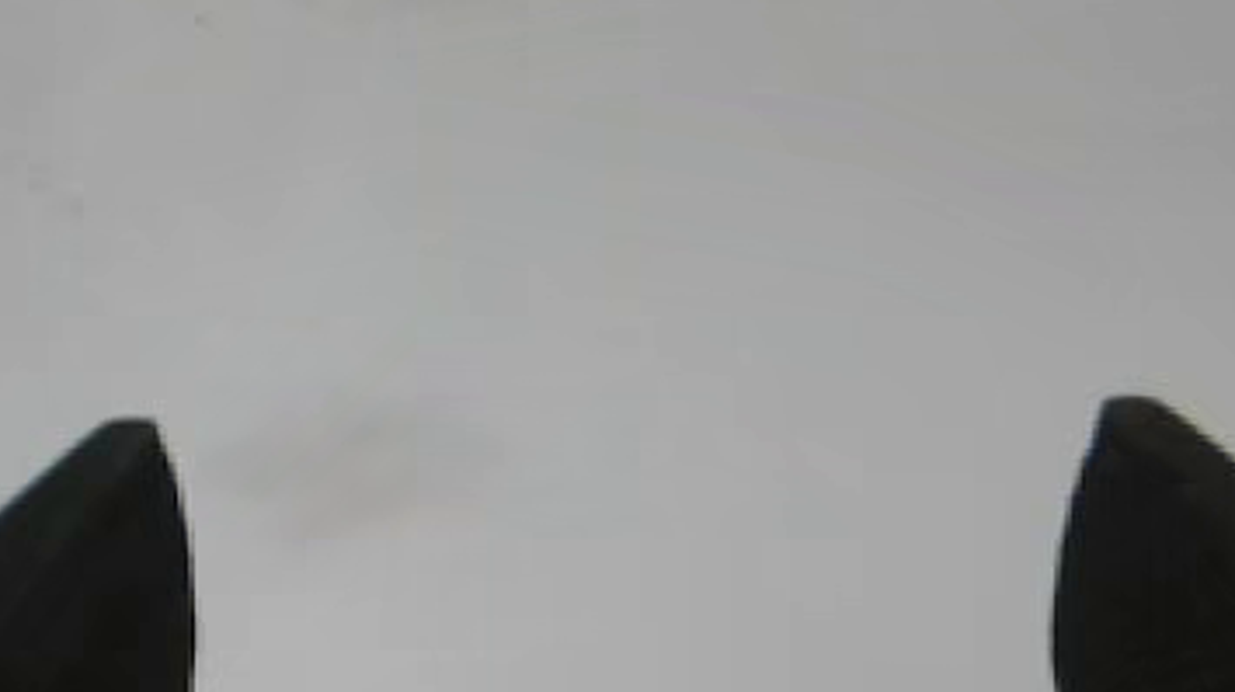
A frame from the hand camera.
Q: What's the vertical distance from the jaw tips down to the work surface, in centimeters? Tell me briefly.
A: The drop is 21.8 cm.
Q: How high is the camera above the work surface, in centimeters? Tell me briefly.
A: It's 32.9 cm up.
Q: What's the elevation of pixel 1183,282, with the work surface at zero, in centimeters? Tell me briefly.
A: Its height is 0.0 cm.
